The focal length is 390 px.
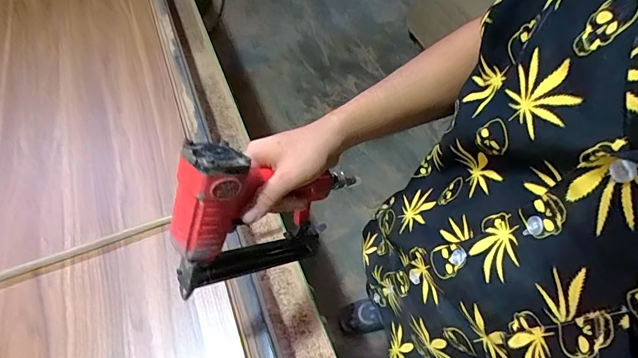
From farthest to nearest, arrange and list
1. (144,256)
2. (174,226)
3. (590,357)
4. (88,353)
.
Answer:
(144,256), (88,353), (174,226), (590,357)

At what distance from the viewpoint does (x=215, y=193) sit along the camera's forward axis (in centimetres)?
35.6

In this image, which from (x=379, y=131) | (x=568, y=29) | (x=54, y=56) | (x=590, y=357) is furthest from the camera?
(x=54, y=56)

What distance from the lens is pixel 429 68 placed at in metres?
0.442

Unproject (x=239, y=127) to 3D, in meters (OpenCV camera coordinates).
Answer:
(-0.197, -0.127, 0.966)

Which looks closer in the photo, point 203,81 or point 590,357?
point 590,357

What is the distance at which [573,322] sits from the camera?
22.5cm

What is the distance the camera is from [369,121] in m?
0.444

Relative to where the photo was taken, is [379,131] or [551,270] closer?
[551,270]

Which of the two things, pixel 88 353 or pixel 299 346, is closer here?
pixel 88 353

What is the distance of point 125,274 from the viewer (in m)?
0.613

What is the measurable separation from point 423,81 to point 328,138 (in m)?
0.128

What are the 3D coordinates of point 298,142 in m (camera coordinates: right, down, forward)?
(-0.022, -0.040, 0.420)

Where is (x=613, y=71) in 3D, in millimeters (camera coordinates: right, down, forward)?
(154, -56, 203)

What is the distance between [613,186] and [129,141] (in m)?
0.734

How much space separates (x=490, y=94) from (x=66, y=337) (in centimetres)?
64.3

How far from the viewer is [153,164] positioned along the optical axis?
741 millimetres

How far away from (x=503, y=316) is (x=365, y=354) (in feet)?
3.844

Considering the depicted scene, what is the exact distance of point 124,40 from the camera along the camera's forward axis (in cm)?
94.8

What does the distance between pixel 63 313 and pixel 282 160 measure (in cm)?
44.9

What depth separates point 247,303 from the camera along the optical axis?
1.915 feet

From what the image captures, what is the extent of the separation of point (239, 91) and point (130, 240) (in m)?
1.323

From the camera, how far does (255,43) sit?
2.412 metres
